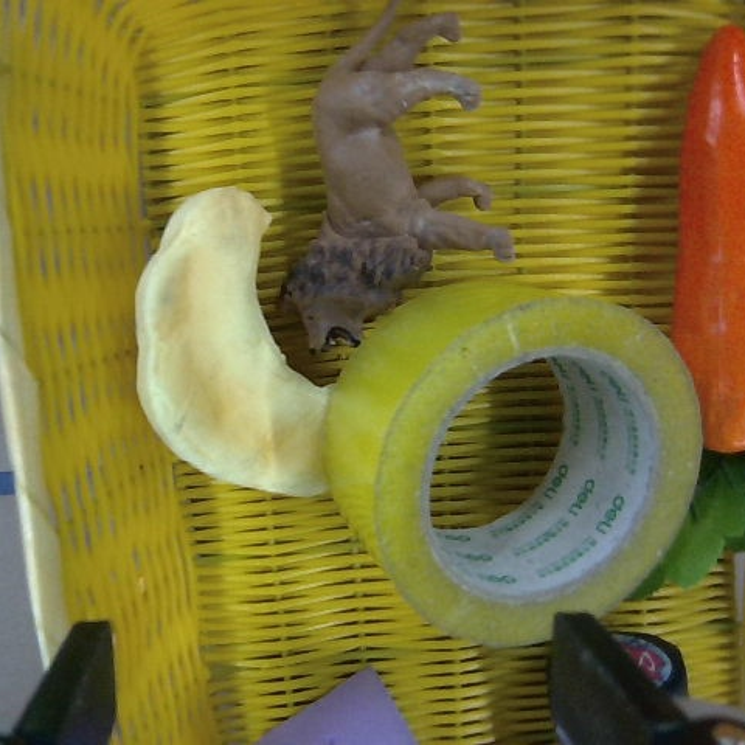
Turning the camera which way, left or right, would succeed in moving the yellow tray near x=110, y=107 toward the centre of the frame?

left

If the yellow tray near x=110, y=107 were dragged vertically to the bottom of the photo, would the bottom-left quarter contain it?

yes

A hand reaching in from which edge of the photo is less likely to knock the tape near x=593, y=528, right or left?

left

